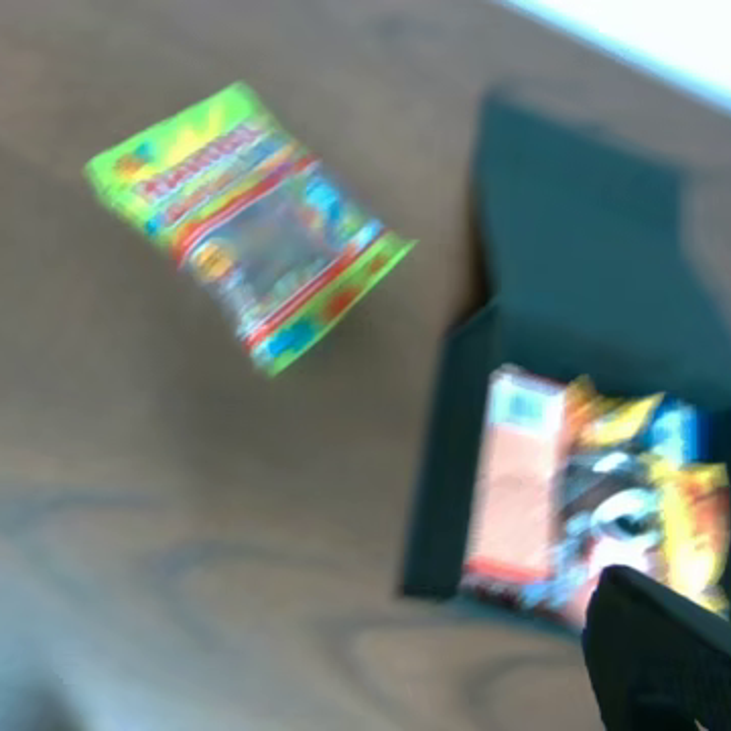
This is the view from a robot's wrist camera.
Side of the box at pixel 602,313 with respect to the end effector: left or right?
right
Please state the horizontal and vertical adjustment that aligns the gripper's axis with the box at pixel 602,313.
right: 20.8 centimetres, down: 8.4 centimetres
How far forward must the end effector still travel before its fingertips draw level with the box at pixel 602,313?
approximately 32.6 centimetres
